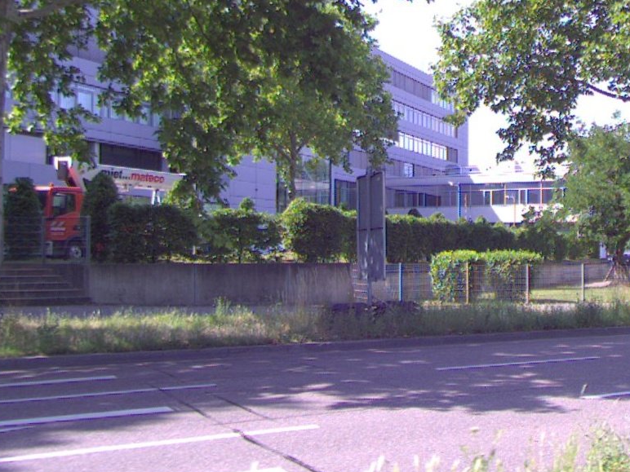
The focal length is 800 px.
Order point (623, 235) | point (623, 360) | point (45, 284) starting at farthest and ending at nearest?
point (623, 235) > point (45, 284) > point (623, 360)

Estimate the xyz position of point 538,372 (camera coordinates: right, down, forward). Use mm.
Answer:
(2815, 1644, 9847)

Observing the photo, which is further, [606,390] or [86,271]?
[86,271]

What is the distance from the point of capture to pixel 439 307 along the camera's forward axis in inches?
614

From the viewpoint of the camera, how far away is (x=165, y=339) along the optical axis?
1283cm

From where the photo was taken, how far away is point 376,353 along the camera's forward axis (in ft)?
40.3

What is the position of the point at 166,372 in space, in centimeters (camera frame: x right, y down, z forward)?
(-184, 165, 1045)

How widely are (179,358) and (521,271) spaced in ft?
61.0

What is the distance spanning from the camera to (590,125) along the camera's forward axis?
3801 cm

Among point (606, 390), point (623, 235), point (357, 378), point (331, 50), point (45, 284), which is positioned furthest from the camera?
point (623, 235)

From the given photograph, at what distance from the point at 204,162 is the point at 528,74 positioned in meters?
8.41

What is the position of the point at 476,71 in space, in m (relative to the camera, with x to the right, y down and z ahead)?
(3.96, -3.88, 19.35)

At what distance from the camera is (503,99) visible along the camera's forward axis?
73.3ft

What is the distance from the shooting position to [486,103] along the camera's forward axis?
71.0 feet

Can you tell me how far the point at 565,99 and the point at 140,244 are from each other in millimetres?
12487

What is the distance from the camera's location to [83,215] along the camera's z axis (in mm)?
23099

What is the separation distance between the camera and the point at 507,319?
50.6 ft

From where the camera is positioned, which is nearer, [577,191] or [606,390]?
[606,390]

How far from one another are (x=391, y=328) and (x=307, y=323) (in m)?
1.56

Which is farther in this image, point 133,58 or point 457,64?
point 457,64

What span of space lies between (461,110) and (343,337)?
27.8 feet

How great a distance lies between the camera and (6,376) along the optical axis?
10.5 m

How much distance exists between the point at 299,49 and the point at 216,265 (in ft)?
36.5
